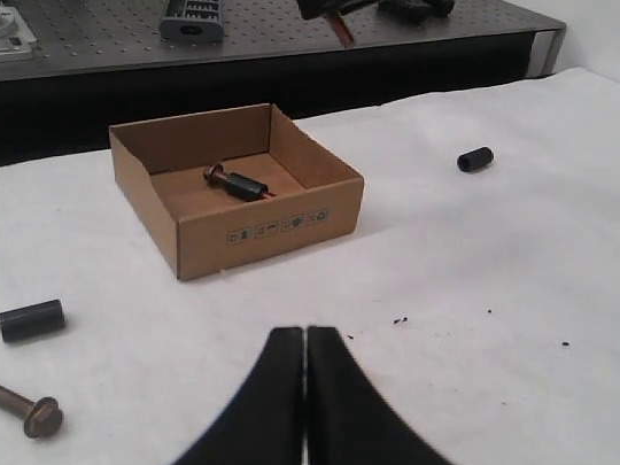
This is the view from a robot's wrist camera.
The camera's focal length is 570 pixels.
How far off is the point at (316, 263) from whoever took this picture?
The estimated depth of the point at (316, 263) from the camera is 16.2 in.

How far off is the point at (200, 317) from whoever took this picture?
The estimated depth of the point at (200, 317) from the camera is 13.9 in.

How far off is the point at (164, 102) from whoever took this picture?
The estimated depth of the point at (164, 102) from the camera is 22.5 in.

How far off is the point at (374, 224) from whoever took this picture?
The estimated depth of the point at (374, 224) from the camera is 18.2 in.

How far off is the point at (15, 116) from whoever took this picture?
The estimated depth of the point at (15, 116) from the camera is 19.8 in.

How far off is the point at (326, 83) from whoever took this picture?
The estimated depth of the point at (326, 83) from the camera is 26.2 in.

